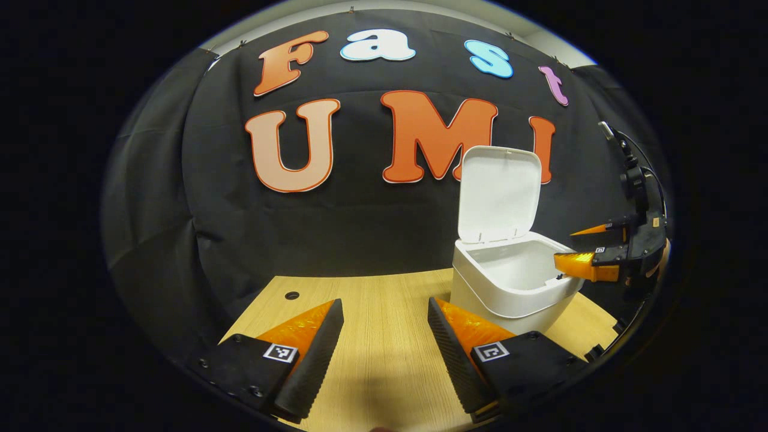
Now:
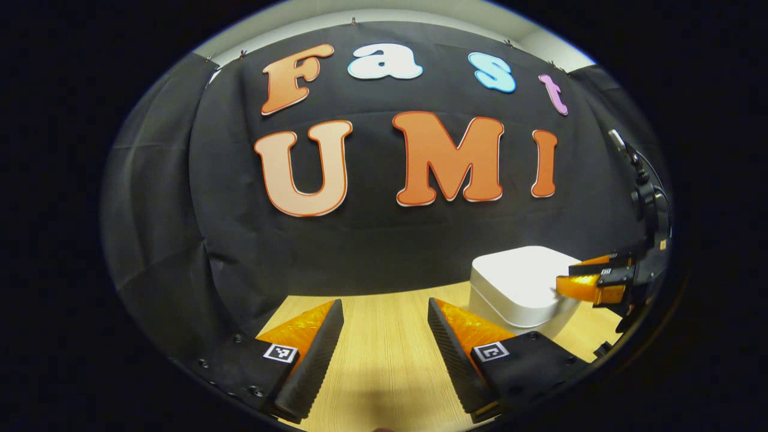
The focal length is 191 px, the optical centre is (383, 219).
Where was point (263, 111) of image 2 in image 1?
[255, 93]
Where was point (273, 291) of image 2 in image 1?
[258, 271]
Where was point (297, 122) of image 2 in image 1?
[287, 102]
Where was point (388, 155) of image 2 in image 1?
[375, 132]
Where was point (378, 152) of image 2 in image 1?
[365, 129]
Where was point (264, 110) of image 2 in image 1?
[257, 91]
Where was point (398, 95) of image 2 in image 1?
[388, 76]
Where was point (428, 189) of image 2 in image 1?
[415, 167]
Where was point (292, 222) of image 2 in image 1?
[279, 200]
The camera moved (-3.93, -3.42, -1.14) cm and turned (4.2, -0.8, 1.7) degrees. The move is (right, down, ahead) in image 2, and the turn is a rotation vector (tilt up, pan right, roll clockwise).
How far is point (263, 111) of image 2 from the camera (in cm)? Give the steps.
Match in image 1: (255, 93)
Lens distortion: too large to triangulate
Depth by eye ~ 44.7 cm
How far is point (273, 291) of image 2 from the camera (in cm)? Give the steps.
Match in image 1: (258, 271)
Lens distortion: too large to triangulate
Depth by eye ~ 65.6 cm
